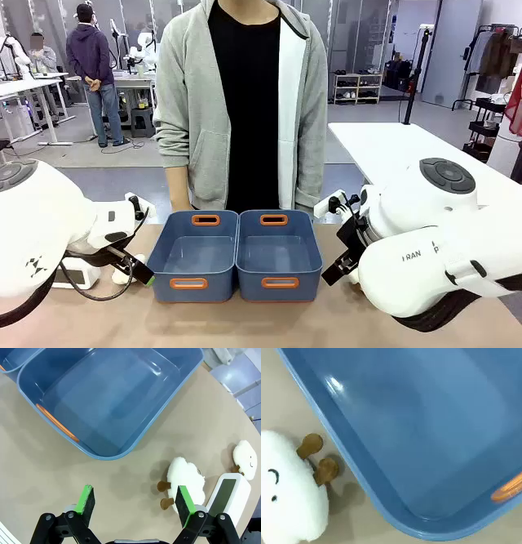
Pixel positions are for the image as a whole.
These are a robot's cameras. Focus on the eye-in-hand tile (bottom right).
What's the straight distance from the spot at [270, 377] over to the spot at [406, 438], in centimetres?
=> 16.0
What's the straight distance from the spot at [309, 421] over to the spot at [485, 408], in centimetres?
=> 15.9
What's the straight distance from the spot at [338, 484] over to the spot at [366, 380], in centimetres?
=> 9.8
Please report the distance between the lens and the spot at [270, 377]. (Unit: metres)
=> 0.288
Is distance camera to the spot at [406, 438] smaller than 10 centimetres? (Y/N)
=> N
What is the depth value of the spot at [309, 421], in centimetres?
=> 26.8
